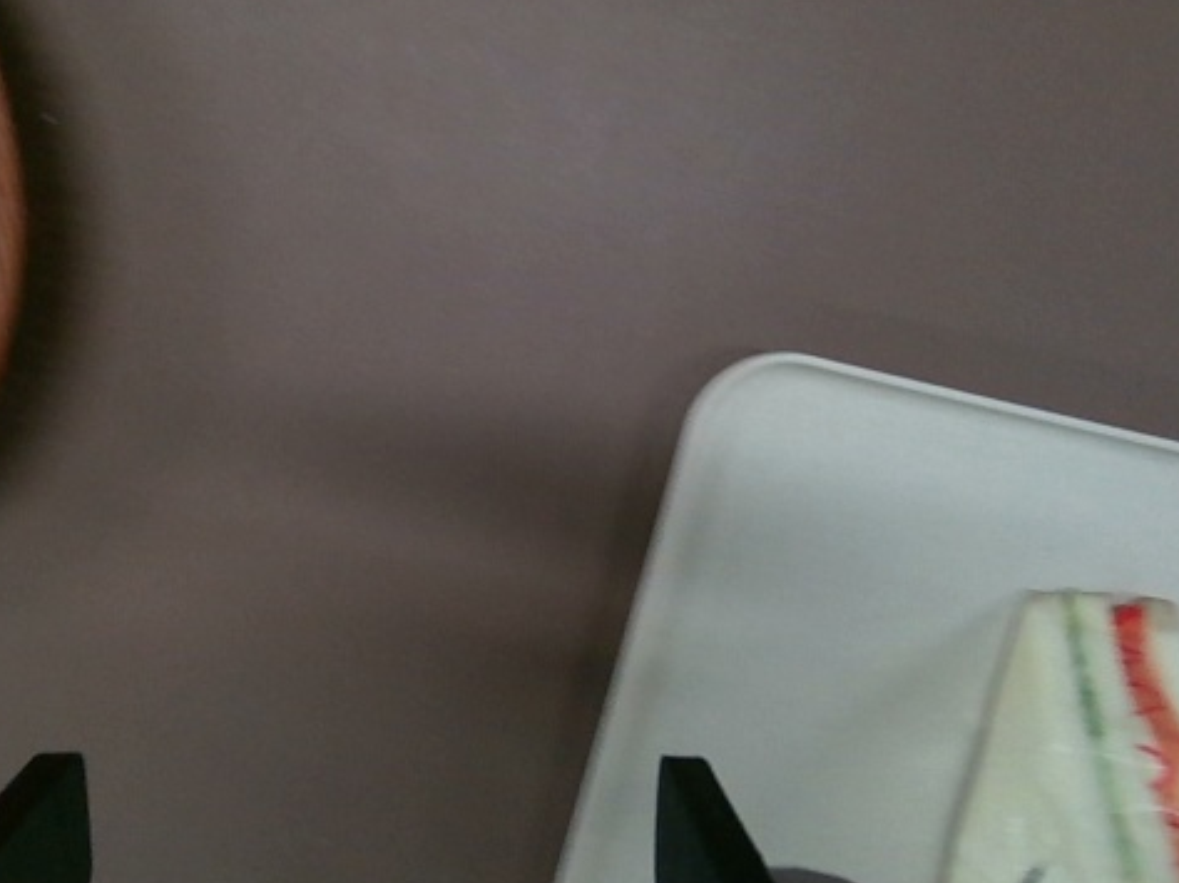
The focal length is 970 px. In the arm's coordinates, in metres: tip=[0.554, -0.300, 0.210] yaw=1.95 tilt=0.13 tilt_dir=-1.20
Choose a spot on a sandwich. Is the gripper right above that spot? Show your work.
Sandwich: at (1105, 804)
Where the gripper would land: (489, 506)
Gap right in the picture ≈ 0.211 m
Gap up in the picture ≈ -0.093 m
Picture right, in the arm's axes = (cos(yaw), sin(yaw)) = (cos(1.95), sin(1.95)) = (-0.370, 0.929)
Picture up, in the arm's axes = (-sin(yaw), cos(yaw)) = (-0.929, -0.370)
Move = gap right × picture right + gap up × picture up = 0.211 × (-0.370, 0.929) + (-0.093) × (-0.929, -0.370) = (0.008, 0.230) m
Target = tip + move = (0.554, -0.300) + (0.008, 0.230) = (0.562, -0.070) m
Length of the move = √(0.008² + 0.230²) = 0.230 m
Lined up (within 0.02 m)? 0.230 ≥ 0.02, so no
